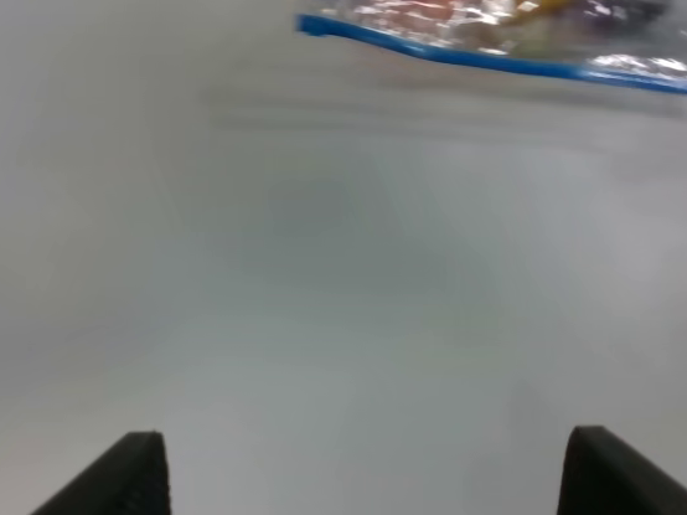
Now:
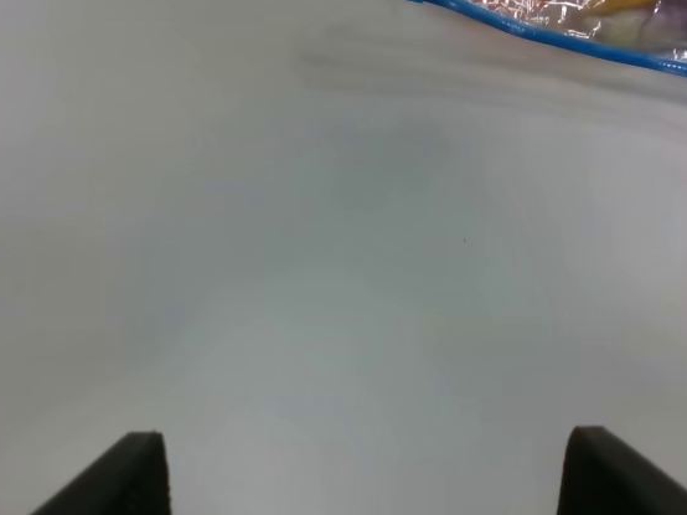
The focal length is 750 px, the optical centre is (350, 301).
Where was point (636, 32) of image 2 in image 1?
[545, 42]
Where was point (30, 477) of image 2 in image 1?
out of view
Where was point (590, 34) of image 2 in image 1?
[498, 49]
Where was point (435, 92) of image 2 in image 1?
[348, 126]
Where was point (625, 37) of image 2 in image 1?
[533, 49]
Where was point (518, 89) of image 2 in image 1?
[433, 114]
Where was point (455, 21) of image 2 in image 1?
[359, 46]
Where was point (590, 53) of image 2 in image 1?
[501, 73]
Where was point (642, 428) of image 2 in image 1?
hidden
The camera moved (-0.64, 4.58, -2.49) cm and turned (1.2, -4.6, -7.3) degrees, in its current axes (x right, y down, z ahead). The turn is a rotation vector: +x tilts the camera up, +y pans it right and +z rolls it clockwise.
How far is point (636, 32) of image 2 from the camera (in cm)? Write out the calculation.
Match in image 1: (545, 42)
Lens distortion: small
With the camera's turn undone = (545, 42) rotated by (-1.2, 4.6, 7.3) degrees = (640, 84)
Shift in y = 84 − 32 = 52 px
Pixels from centre = 84 − 301 = -217 px
Depth = (focal length × move down − pixels from centre × move ahead) ÷ shift = (750 × 4.58 − (-217) × (-2.49)) ÷ 52 = (3435 − 540.33) ÷ 52 = 2894.67 ÷ 52 = 55.7 cm
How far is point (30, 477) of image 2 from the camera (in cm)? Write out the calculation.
Match in image 1: out of view, so can't triangulate
Depth ≈ 37.8 cm
